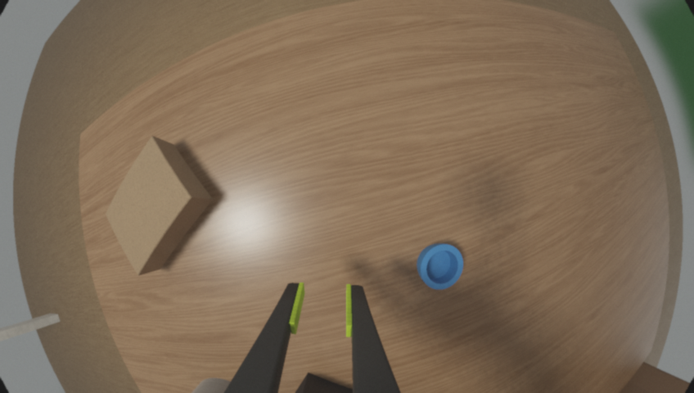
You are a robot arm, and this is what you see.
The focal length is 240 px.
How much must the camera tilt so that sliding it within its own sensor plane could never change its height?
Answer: around 3 degrees
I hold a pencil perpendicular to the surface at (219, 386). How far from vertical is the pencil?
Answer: around 90 degrees
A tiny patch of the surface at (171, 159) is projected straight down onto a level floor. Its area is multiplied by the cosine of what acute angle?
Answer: around 89 degrees
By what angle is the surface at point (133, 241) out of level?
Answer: around 0 degrees
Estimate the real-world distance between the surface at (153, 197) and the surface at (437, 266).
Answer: around 10 in
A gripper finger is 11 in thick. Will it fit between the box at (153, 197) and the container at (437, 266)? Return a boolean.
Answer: false
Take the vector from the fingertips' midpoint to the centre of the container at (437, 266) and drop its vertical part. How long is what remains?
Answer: around 4 in
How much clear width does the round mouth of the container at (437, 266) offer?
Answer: around 1 in
